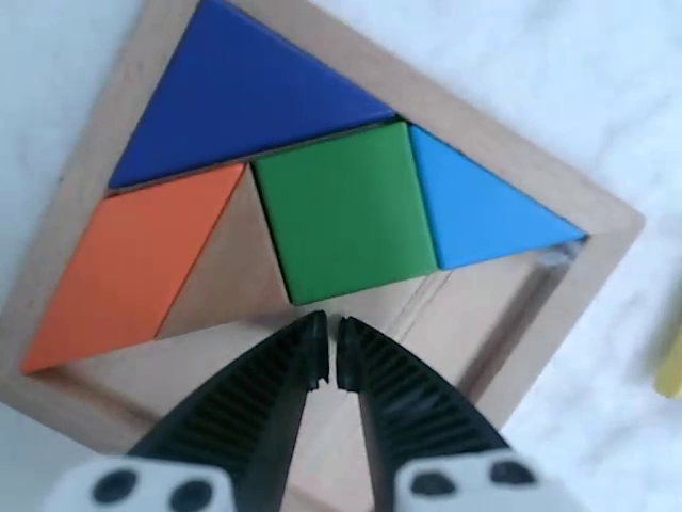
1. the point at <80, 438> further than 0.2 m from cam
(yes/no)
no
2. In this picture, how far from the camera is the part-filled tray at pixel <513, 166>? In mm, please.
115 mm
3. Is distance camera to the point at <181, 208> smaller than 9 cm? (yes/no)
no
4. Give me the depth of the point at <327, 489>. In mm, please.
139 mm
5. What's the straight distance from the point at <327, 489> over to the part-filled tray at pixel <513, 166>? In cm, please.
10.1 cm
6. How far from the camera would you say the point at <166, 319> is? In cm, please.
12.3 cm
